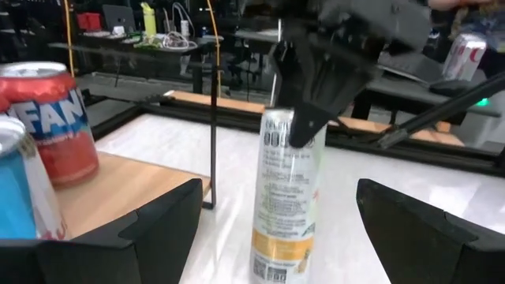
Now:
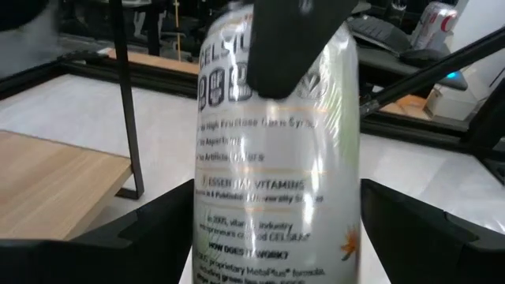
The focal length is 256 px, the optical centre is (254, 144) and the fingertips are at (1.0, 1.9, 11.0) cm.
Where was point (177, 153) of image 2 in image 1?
[235, 175]
